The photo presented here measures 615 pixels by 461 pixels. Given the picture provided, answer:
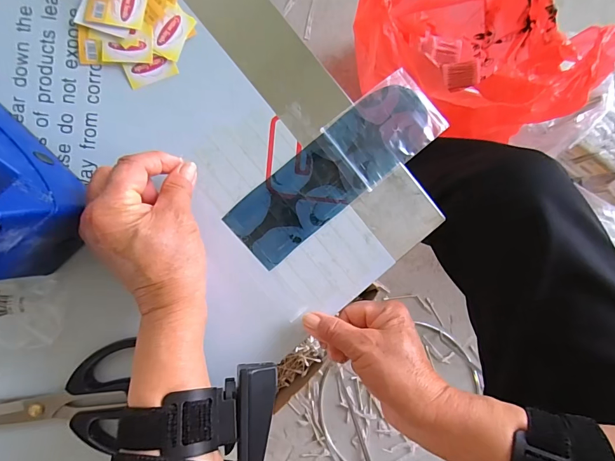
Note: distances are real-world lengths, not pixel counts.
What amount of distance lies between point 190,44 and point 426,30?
2.010 feet

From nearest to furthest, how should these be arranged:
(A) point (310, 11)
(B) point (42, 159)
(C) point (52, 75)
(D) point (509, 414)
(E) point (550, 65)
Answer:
(D) point (509, 414), (B) point (42, 159), (C) point (52, 75), (E) point (550, 65), (A) point (310, 11)

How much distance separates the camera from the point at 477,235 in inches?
12.56

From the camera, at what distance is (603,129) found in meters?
0.627

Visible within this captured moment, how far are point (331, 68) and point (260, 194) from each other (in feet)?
1.863

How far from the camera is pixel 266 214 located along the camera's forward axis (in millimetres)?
304

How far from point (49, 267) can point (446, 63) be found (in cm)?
76.2

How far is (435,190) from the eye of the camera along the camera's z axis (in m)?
0.366

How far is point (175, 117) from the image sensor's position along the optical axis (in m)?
0.301

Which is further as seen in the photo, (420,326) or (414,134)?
(420,326)

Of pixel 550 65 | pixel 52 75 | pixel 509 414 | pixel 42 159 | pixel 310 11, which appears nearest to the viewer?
pixel 509 414

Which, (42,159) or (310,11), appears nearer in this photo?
(42,159)

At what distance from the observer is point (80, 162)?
11.75 inches

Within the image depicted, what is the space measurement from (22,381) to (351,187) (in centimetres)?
33.0

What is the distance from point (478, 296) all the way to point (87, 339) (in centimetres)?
34.0

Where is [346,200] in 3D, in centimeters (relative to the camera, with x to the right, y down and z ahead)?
(3.4, -2.6, 30.7)

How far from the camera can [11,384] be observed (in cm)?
31.9

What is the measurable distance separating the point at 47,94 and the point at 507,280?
0.402 metres

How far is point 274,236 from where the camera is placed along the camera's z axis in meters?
0.305

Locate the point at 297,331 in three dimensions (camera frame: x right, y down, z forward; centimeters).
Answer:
(-0.8, 8.8, 31.4)

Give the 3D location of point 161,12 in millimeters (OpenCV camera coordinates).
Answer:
(-117, -175, 294)

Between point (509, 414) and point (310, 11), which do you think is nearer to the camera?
point (509, 414)

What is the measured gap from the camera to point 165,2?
29.5cm
